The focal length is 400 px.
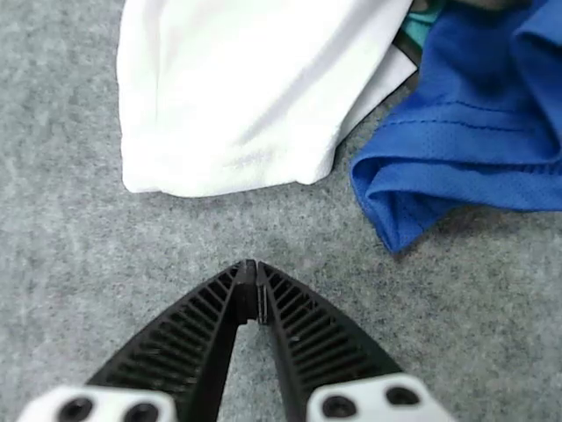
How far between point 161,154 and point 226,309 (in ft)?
0.197

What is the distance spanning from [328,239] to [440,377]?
2.24 inches

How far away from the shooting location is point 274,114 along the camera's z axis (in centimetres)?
13.8

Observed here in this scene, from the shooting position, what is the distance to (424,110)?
0.395 ft

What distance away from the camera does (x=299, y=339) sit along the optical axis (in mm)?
87

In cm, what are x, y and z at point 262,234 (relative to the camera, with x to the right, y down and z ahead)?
(-0.3, 1.0, 13.7)

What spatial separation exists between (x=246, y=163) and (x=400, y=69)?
0.063 metres

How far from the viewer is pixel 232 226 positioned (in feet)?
0.452

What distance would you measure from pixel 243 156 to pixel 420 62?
0.068 metres

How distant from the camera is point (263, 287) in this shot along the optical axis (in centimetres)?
10.8

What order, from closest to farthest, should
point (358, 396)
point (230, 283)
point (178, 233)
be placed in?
point (358, 396)
point (230, 283)
point (178, 233)

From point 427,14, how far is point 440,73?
22 mm

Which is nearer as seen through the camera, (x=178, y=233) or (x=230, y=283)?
(x=230, y=283)

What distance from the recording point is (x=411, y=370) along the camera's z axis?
131 mm

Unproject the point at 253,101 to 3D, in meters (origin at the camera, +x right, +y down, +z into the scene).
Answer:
(-0.006, -0.034, 0.132)

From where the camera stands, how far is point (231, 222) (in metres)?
0.138

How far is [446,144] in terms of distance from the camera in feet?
0.380

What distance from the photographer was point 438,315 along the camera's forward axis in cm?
13.3

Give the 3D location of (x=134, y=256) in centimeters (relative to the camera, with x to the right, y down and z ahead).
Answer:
(-4.7, 1.7, 13.8)

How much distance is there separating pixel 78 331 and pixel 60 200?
0.046 metres

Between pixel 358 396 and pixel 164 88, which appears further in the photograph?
pixel 164 88

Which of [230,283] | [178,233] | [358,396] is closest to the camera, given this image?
[358,396]

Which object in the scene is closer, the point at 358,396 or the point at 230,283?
the point at 358,396
